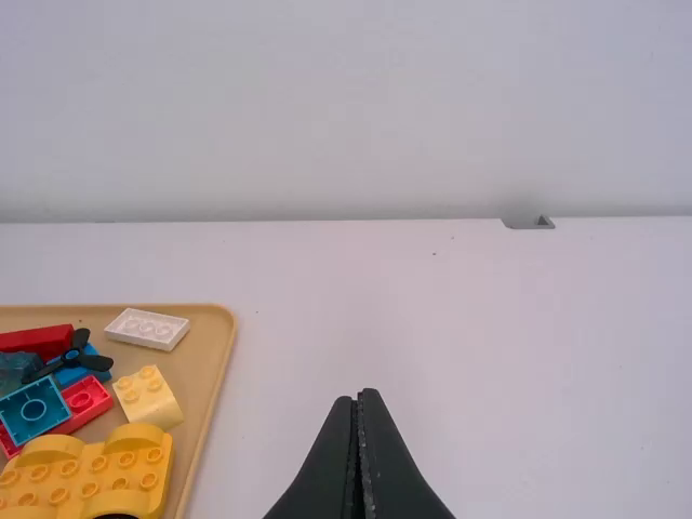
- How much distance separates the camera from point (330, 342)? Roughly is fine. Don't use digits.
- fifteen inches
- How far away does point (137, 52) sit from the point where this was shot? Roughly is fine. Don't use digits.
- nineteen inches
- between point (175, 41) and point (539, 391) which is further from camera
- point (175, 41)
- Taking depth into account, what's the distance between point (137, 52) and point (458, 425)? Roughly is fine. Don't use digits.
- twenty inches
- point (385, 240) further from lens than point (458, 425)
- yes
- So how far away from us is point (456, 210) in this picture? Roughly is fine. Don't use digits.
- twenty-four inches
- how far between point (330, 342) and point (539, 391)
Roughly is fine. Don't use digits.
- seven inches
